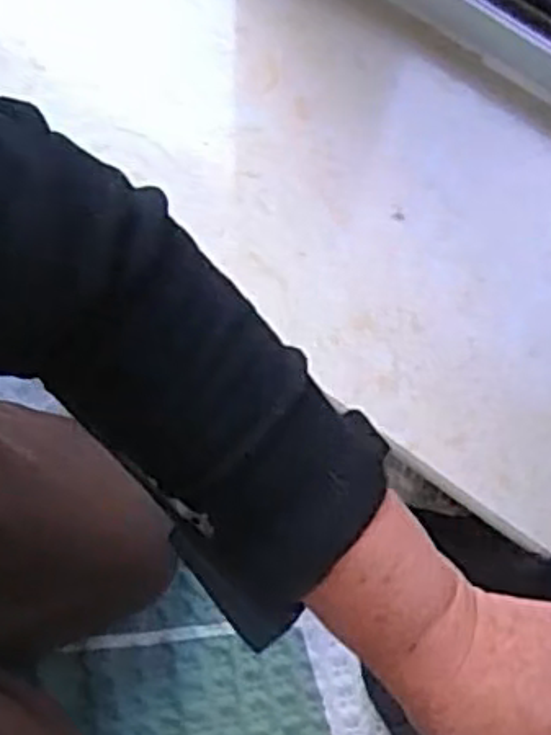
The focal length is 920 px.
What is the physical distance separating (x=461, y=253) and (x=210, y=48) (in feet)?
0.68

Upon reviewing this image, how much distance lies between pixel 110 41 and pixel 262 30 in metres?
0.10

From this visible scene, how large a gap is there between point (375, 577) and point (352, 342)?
0.20 m

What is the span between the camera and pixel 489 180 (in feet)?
1.89

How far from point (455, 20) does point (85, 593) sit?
42.6 centimetres

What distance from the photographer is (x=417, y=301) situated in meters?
0.55

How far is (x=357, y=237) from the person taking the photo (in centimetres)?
55.9

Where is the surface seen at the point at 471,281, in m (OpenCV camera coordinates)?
(0.117, -0.052, 0.558)

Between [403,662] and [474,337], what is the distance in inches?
8.76

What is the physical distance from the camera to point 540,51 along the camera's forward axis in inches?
21.94

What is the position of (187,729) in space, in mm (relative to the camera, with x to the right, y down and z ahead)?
(-62, 255, 650)

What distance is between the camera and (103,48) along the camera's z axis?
588 millimetres

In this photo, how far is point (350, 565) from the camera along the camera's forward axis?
377mm

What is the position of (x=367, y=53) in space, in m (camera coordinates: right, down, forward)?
(0.058, -0.201, 0.590)

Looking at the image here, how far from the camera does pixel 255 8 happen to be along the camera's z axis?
59.7cm

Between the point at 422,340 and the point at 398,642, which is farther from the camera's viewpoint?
the point at 422,340

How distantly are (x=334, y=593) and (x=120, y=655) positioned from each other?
333mm

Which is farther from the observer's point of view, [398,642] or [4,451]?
[4,451]

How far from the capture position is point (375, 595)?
0.38m

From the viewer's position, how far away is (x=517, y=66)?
0.57 m

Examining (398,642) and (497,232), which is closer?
(398,642)
